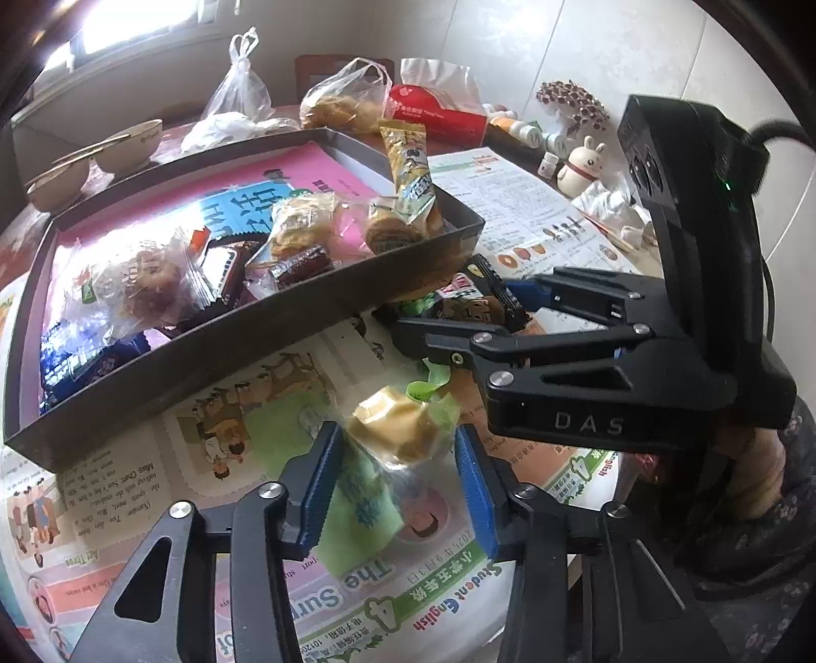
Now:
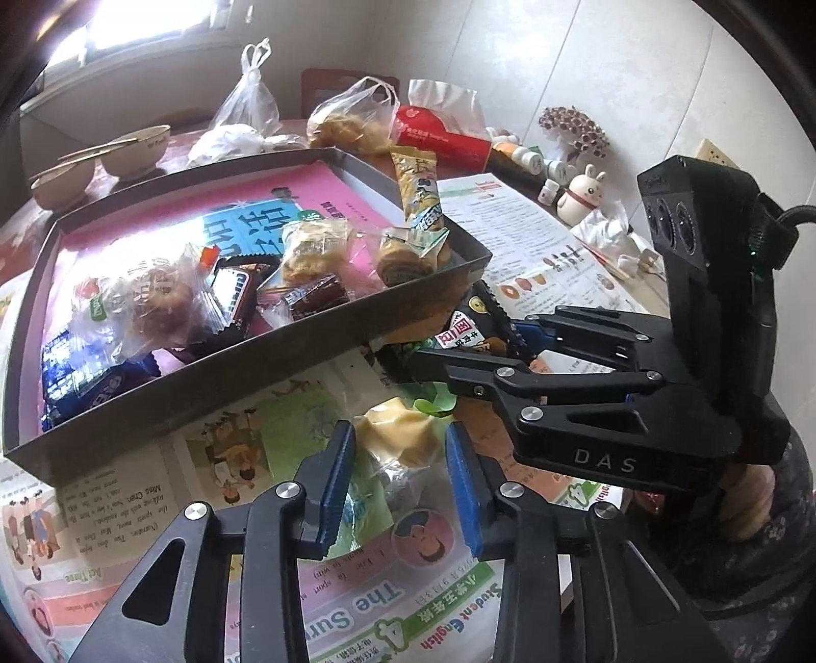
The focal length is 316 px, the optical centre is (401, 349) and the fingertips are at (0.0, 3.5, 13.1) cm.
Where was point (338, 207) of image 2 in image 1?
[330, 185]
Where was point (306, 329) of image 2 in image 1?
[291, 299]
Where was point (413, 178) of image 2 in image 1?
[401, 150]
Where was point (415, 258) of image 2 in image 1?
[403, 225]
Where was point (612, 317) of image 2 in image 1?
[608, 277]
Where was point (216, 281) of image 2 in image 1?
[206, 260]
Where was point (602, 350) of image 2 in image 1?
[596, 308]
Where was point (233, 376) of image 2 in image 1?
[221, 349]
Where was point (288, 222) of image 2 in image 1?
[278, 200]
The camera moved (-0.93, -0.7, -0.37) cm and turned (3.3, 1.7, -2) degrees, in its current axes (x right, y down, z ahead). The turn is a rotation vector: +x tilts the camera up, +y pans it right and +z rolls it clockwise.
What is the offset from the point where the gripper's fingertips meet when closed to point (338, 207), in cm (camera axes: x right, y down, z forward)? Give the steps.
Match in image 1: (330, 185)
Lens distortion: too large to triangulate
Estimated depth ≈ 24.9 cm
Right of the camera ≈ -5.4 cm
Down from the camera ≈ -12.2 cm
From the fingertips = (right, down, depth) - fingertips = (-5.4, -12.2, 24.9) - (0.0, 3.5, 13.1) = (-5.4, -15.7, 11.8) cm
Between the fingers? no
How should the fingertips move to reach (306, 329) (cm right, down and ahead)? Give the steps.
Match in image 1: (291, 299)
Lens distortion: too large to triangulate
Estimated depth ≈ 13.0 cm
Right of the camera ≈ -4.1 cm
Down from the camera ≈ -0.9 cm
From the fingertips = (right, down, depth) - fingertips = (-4.1, -0.9, 13.0) - (0.0, 3.5, 13.1) = (-4.1, -4.4, -0.1) cm
Between the fingers? no
